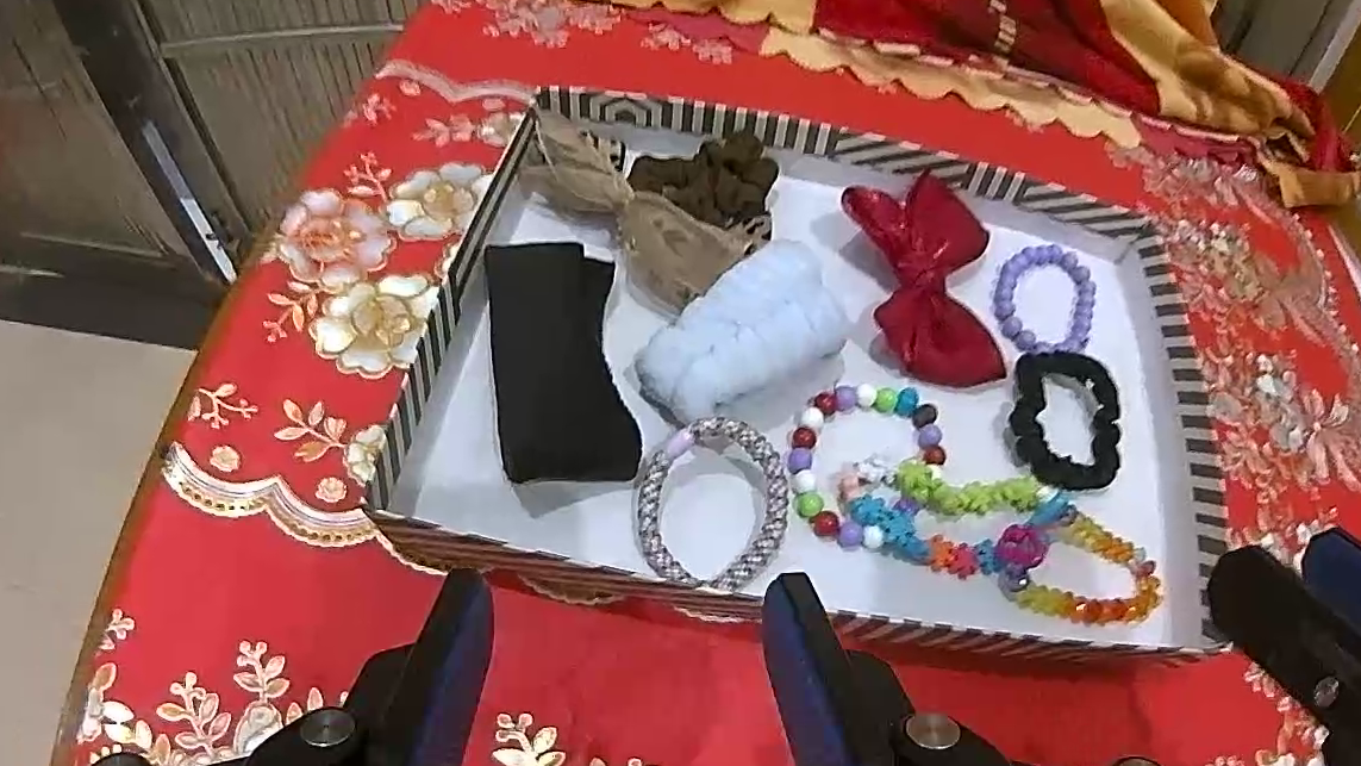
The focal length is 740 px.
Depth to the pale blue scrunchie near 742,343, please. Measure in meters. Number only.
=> 0.262
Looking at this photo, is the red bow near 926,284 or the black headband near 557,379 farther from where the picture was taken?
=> red bow
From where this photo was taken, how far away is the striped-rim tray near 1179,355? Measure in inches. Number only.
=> 10.8
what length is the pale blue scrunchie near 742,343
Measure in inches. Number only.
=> 3.1
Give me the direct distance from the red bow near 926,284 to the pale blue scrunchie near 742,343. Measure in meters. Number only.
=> 0.101
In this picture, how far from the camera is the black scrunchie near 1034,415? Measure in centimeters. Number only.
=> 27.3
